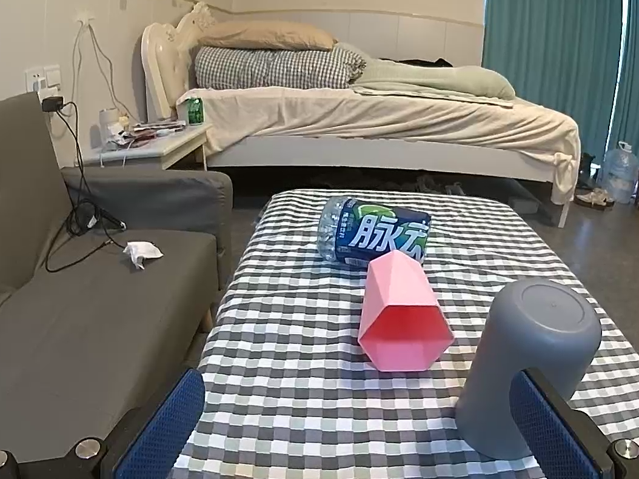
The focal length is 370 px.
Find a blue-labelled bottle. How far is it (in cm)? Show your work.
Pixel: (357, 230)
Edge pixels: (318, 225), (426, 246)
Size in pixels = sqrt((426 - 318)**2 + (246 - 225)**2) = 110 px
Physical size ~ 10.9 cm
Depth = focal length * physical size / size in pixels = 370 * 10.9 / 110 = 36.7 cm
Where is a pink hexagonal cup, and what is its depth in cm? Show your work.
Pixel: (405, 334)
Edge pixels: (358, 333), (436, 298)
Size in pixels = sqrt((436 - 358)**2 + (333 - 298)**2) = 85 px
Physical size ~ 5.9 cm
Depth = focal length * physical size / size in pixels = 370 * 5.9 / 85 = 25.7 cm
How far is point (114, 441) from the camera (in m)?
0.064
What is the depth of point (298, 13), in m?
2.533
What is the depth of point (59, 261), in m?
0.732
